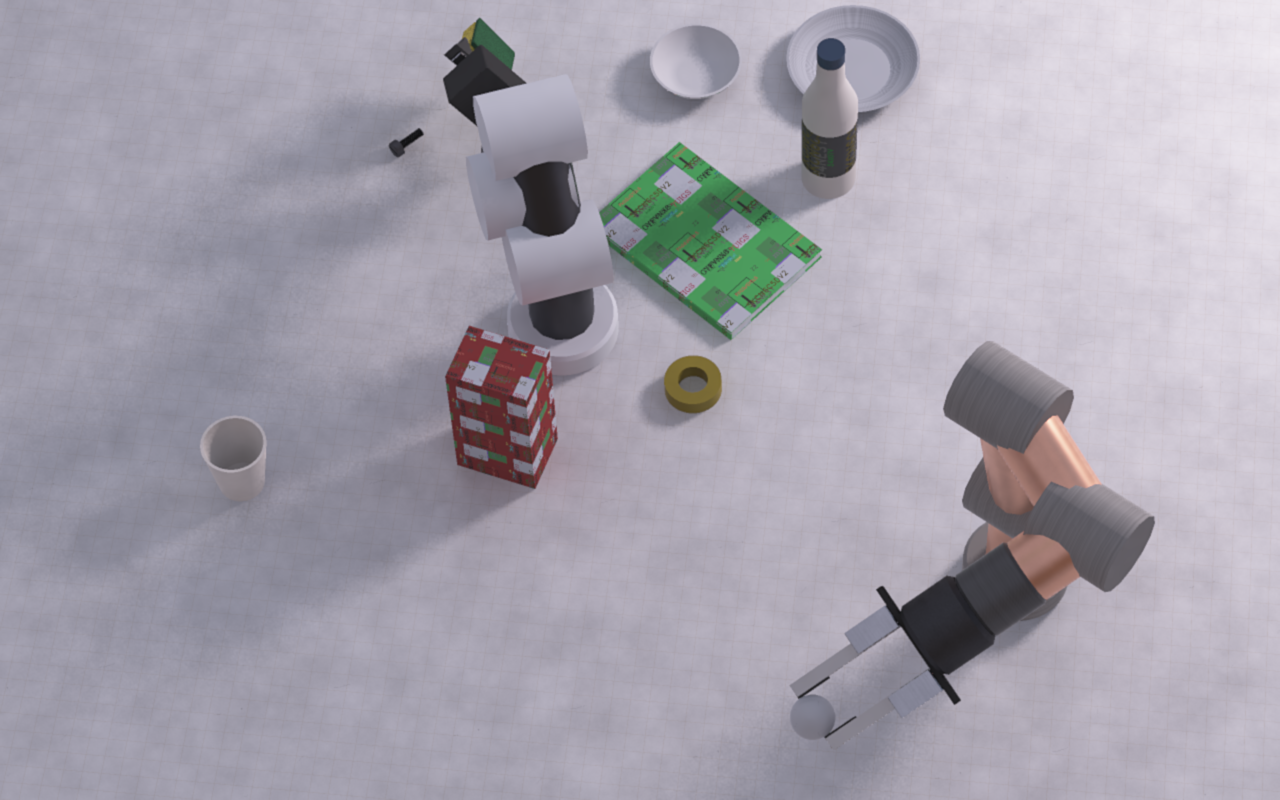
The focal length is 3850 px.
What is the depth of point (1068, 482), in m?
3.554
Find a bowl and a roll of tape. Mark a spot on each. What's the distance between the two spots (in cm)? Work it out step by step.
Bowl: pixel (696, 60), depth ≈ 431.6 cm
Roll of tape: pixel (690, 370), depth ≈ 409.0 cm
Gap across the image ≈ 34.9 cm
Depth gap = 431.6 − 409.0 = 22.6 cm
Distance = √(gap across the image² + depth gap²) = √(34.9² + 22.6²) = 41.6 cm
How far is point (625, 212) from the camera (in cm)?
419.6
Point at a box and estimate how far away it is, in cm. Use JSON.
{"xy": [502, 406], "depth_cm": 391.0}
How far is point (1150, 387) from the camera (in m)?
4.076
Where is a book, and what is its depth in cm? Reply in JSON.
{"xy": [706, 240], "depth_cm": 417.4}
